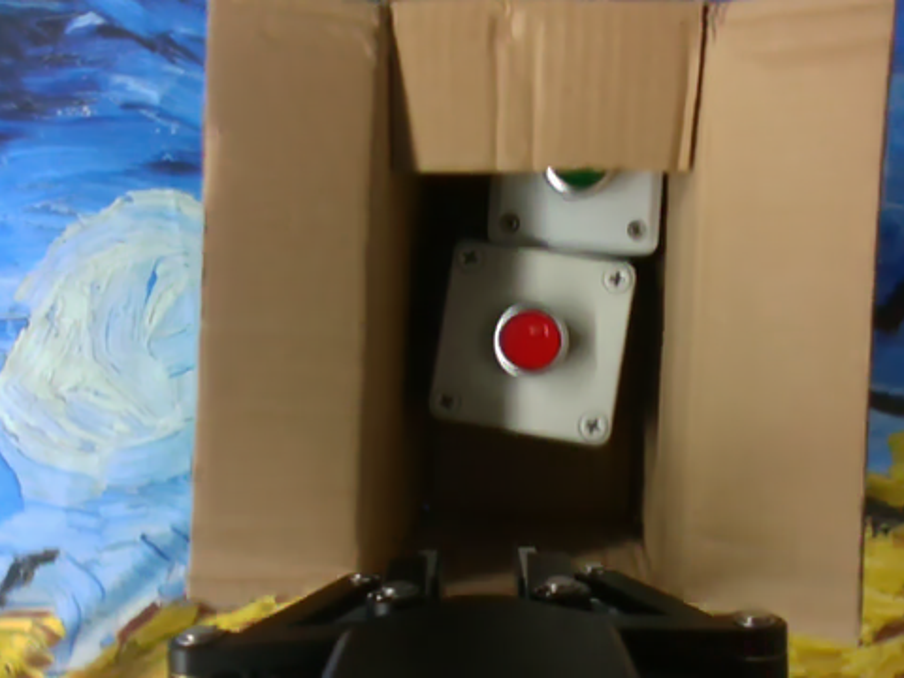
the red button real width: 0.025m
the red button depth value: 0.322m
